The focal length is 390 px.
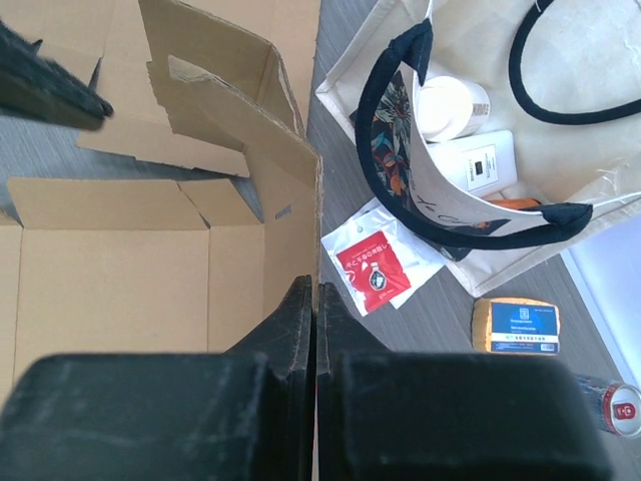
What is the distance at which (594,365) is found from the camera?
0.551 metres

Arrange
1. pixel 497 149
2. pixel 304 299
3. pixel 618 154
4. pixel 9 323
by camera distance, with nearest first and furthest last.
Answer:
pixel 304 299 → pixel 9 323 → pixel 618 154 → pixel 497 149

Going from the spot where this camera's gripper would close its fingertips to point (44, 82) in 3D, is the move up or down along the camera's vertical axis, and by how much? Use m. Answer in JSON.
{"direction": "up", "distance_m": 0.055}

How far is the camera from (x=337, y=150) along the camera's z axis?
49.3cm

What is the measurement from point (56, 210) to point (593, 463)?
16.38 inches

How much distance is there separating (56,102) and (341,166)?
0.407 m

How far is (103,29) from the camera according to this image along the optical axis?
0.439 m

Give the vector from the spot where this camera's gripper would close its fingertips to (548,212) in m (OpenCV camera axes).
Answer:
(0.160, -0.037, 0.121)

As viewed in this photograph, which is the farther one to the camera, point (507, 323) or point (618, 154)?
point (507, 323)

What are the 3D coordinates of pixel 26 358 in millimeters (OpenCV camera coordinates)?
(-274, 110, 360)

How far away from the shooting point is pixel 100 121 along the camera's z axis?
11.0cm

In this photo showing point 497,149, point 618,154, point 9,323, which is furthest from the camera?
point 497,149

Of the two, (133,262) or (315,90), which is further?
(315,90)

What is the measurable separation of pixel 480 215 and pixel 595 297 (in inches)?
16.12

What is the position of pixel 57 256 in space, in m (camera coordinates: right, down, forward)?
(-0.252, 0.015, 0.370)

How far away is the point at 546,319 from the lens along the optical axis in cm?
49.9

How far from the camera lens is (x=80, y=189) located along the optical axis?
333mm

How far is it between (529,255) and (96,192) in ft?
1.380

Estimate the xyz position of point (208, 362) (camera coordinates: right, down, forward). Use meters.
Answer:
(-0.010, 0.011, 0.034)

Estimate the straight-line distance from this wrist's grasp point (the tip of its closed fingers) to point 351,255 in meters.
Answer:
0.325

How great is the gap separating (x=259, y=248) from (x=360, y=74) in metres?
0.214

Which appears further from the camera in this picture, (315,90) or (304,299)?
(315,90)

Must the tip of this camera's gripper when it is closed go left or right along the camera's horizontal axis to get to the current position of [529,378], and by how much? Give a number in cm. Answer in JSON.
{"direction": "right", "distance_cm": 2.1}

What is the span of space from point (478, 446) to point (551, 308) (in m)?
0.559

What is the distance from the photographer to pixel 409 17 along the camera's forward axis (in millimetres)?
314

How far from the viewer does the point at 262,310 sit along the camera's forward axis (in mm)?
376

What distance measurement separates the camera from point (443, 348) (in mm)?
490
